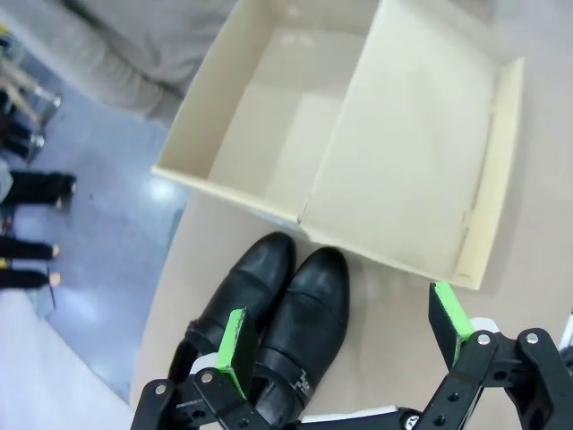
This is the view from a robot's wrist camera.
Query: When you look at this picture and think about how far things are from the camera, which would you say is nearer, the box at column 278, row 134 or the shoes at column 278, row 309?
Result: shoes
Query: How far are the spot at column 346, row 187 and the box at column 278, row 134 from each other? Use mm. Leave out the unit.
Result: 194
Query: How much further away from here is the spot at column 61, row 139 than the spot at column 189, row 249? Use mm. Leave out the unit.
Result: 1701
Query: Measure the straight-line distance from the shoes at column 278, row 309 to the spot at column 189, row 249. Use mm. Leave out the unit.
Result: 192
Query: dist the spot at column 156, row 72 to the spot at column 61, row 139? Use mm. Leave out the unit.
Result: 2314
Query: what's the real distance the spot at column 99, row 86 to the spot at column 368, row 128
Use mm. Leave out the unit.
Result: 495
Query: distance from camera to the spot at column 368, row 128? Use mm. Leave out the unit.
Result: 324
